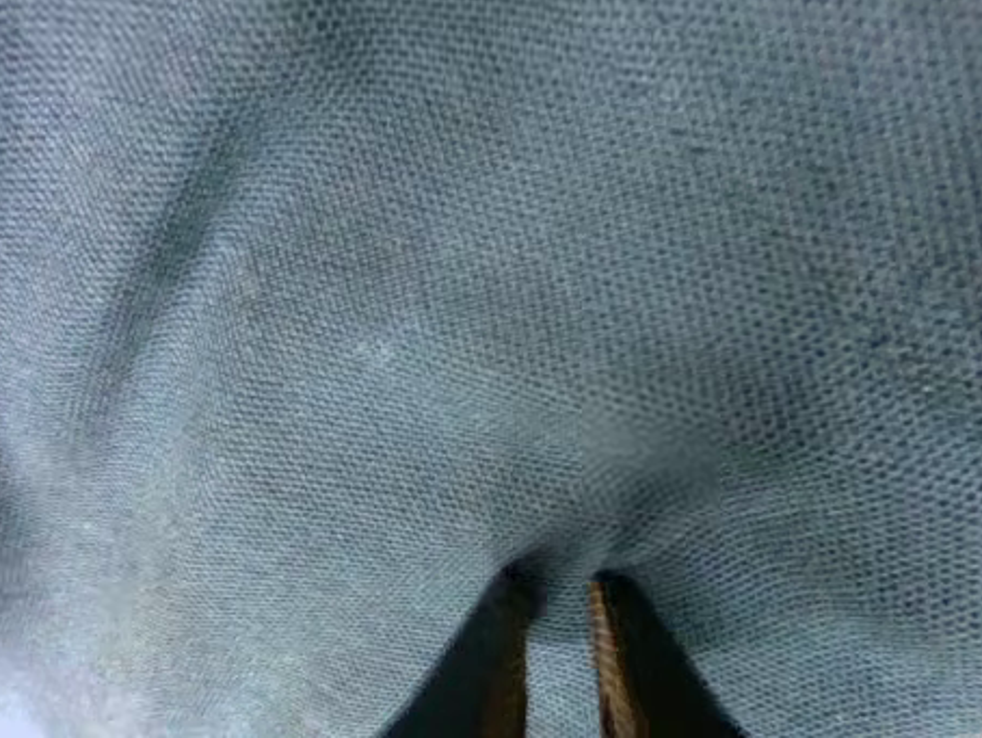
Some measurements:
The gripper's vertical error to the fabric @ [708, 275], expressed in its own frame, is 4.8 centimetres up.
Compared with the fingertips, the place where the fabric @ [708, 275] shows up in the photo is higher.
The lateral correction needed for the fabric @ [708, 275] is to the right.
